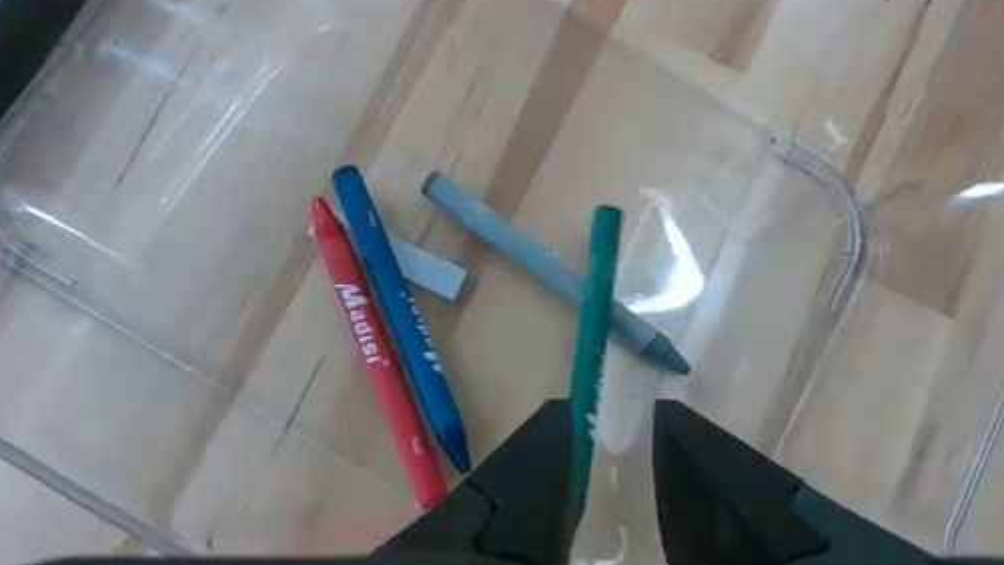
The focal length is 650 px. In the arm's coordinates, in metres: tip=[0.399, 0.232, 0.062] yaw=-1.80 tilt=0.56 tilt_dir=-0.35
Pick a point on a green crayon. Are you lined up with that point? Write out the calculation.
Green crayon: pixel (596, 335)
Where the gripper would land: (582, 442)
Offset right in the picture ~ 0.002 m
Offset up in the picture ~ 0.027 m
Picture right, in the arm's axes = (cos(yaw), sin(yaw)) = (cos(-1.80), sin(-1.80)) = (-0.227, -0.974)
Picture up, in the arm's axes = (-sin(yaw), cos(yaw)) = (0.974, -0.227)
Move = offset right * picture right + offset up * picture up = 0.002 * (-0.227, -0.974) + 0.027 * (0.974, -0.227) = (0.026, -0.008) m
New position = tip + move = (0.399, 0.232) + (0.026, -0.008) = (0.425, 0.224) m
Length of the move = sqrt(0.026**2 + (-0.008)**2) = 0.027 m
Lined up (within 0.02 m)? 0.027 >= 0.02, so no
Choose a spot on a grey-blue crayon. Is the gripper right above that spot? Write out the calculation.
Grey-blue crayon: pixel (518, 257)
Where the gripper would land: (582, 442)
Offset right in the picture ~ -0.018 m
Offset up in the picture ~ 0.050 m
Picture right, in the arm's axes = (cos(yaw), sin(yaw)) = (cos(-1.80), sin(-1.80)) = (-0.227, -0.974)
Picture up, in the arm's axes = (-sin(yaw), cos(yaw)) = (0.974, -0.227)
Move = offset right * picture right + offset up * picture up = -0.018 * (-0.227, -0.974) + 0.050 * (0.974, -0.227) = (0.053, 0.006) m
New position = tip + move = (0.399, 0.232) + (0.053, 0.006) = (0.452, 0.238) m
Length of the move = sqrt(0.053**2 + 0.006**2) = 0.053 m
Lined up (within 0.02 m)? 0.053 >= 0.02, so no
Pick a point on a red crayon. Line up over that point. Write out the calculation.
Red crayon: pixel (377, 363)
Where the gripper would land: (582, 442)
Offset right in the picture ~ -0.055 m
Offset up in the picture ~ 0.020 m
Picture right, in the arm's axes = (cos(yaw), sin(yaw)) = (cos(-1.80), sin(-1.80)) = (-0.227, -0.974)
Picture up, in the arm's axes = (-sin(yaw), cos(yaw)) = (0.974, -0.227)
Move = offset right * picture right + offset up * picture up = -0.055 * (-0.227, -0.974) + 0.020 * (0.974, -0.227) = (0.032, 0.049) m
New position = tip + move = (0.399, 0.232) + (0.032, 0.049) = (0.431, 0.281) m
Length of the move = sqrt(0.032**2 + 0.049**2) = 0.059 m
Lined up already (within 0.02 m)? 0.059 >= 0.02, so no
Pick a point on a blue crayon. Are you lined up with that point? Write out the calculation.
Blue crayon: pixel (399, 325)
Where the gripper would land: (582, 442)
Offset right in the picture ~ -0.049 m
Offset up in the picture ~ 0.030 m
Picture right, in the arm's axes = (cos(yaw), sin(yaw)) = (cos(-1.80), sin(-1.80)) = (-0.227, -0.974)
Picture up, in the arm's axes = (-sin(yaw), cos(yaw)) = (0.974, -0.227)
Move = offset right * picture right + offset up * picture up = -0.049 * (-0.227, -0.974) + 0.030 * (0.974, -0.227) = (0.040, 0.041) m
New position = tip + move = (0.399, 0.232) + (0.040, 0.041) = (0.439, 0.273) m
Length of the move = sqrt(0.040**2 + 0.041**2) = 0.057 m
Lined up (within 0.02 m)? 0.057 >= 0.02, so no
